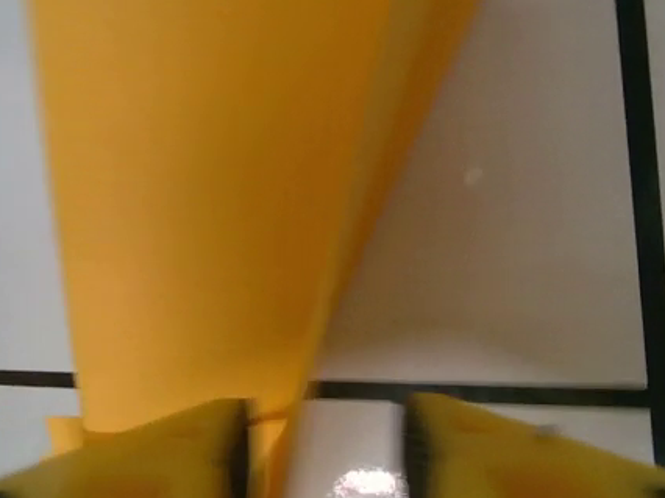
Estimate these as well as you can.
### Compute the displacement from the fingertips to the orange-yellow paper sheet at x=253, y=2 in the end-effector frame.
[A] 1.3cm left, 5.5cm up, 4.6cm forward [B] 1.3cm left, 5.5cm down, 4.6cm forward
A

